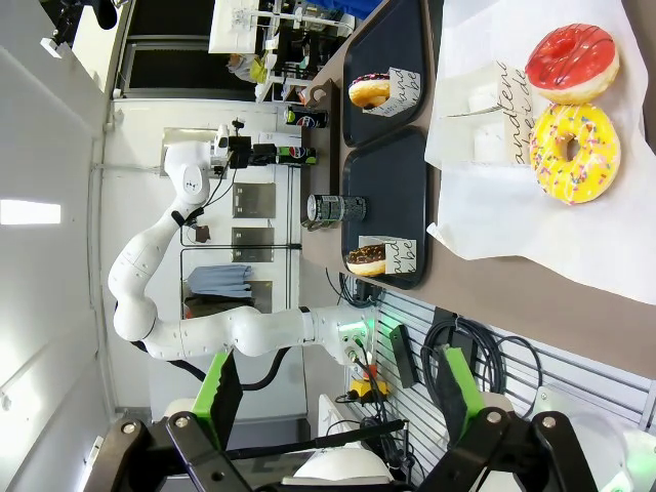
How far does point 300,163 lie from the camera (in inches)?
41.03

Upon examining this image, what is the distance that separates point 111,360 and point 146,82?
3388 millimetres

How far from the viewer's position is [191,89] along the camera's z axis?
13.333 ft

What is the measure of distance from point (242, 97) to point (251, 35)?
54.89 inches

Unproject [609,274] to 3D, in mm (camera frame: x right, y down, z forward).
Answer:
(226, 17, 238)

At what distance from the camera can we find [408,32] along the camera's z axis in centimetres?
56.4

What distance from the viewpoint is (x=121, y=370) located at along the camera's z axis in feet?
12.191

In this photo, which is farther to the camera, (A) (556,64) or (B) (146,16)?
(B) (146,16)

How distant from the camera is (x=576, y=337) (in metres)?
0.295

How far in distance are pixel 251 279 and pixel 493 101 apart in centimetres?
402.5

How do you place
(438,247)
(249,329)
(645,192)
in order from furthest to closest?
(249,329), (438,247), (645,192)

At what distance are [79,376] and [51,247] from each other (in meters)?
1.243

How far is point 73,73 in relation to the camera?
2.611 meters

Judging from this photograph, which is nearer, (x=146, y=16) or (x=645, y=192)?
(x=645, y=192)

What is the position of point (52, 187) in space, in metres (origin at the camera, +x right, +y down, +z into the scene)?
(-2.374, -0.570, 2.533)

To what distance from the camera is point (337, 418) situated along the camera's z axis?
1.076 meters

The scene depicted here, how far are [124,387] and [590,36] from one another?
15.515 ft

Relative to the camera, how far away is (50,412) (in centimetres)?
215.5

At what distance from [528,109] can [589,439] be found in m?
0.431

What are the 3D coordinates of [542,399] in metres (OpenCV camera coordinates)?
(0.326, 0.222, 0.469)

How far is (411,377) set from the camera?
2.754 ft

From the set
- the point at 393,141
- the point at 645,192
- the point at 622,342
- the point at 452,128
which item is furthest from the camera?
the point at 393,141

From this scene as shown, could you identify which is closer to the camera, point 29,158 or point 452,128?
point 452,128
